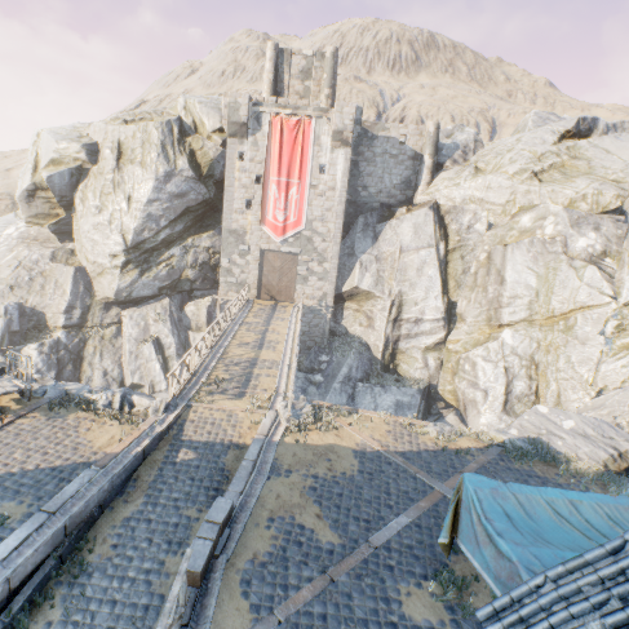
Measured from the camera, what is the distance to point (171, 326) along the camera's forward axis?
103 ft

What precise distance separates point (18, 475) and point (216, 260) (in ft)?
80.3

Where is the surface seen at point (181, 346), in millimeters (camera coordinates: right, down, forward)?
(-10437, 2483, 31568)

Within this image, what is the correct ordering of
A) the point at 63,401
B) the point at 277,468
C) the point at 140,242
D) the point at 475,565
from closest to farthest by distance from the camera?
the point at 475,565 < the point at 277,468 < the point at 63,401 < the point at 140,242

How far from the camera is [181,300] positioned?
33.4 m

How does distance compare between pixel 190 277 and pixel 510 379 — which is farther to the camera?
pixel 190 277

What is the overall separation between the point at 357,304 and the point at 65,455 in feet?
79.3

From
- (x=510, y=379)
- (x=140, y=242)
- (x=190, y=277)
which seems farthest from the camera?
(x=190, y=277)

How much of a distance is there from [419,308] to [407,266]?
10.7ft

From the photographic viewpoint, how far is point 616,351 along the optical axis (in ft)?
68.4

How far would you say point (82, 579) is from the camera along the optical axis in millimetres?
8921

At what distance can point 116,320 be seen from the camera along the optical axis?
3212 centimetres

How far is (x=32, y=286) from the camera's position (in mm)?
31659

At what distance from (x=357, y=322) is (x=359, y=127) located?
14.2 meters

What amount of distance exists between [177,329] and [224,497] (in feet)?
79.1

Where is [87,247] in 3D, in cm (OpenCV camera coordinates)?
(-1837, -544, 3194)

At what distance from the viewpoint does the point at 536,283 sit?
25.0 meters

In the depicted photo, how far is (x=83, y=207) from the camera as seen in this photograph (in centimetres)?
3242

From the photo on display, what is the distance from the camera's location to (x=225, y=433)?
13.7 meters

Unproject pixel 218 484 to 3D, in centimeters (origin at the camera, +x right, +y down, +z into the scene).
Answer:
(-277, 486, 1176)

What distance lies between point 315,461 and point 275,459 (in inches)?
47.5

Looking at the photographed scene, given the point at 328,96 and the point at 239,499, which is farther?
the point at 328,96
